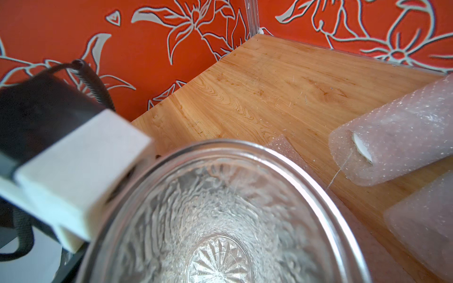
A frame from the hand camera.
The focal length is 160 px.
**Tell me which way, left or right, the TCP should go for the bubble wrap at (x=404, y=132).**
Right, as far as I can tell.

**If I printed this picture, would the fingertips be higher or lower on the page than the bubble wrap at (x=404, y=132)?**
In the picture, the fingertips appear lower than the bubble wrap at (x=404, y=132).

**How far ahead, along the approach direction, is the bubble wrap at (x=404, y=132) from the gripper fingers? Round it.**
Roughly 14cm.

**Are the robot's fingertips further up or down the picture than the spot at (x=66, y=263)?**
In the picture, the robot's fingertips appear further up.

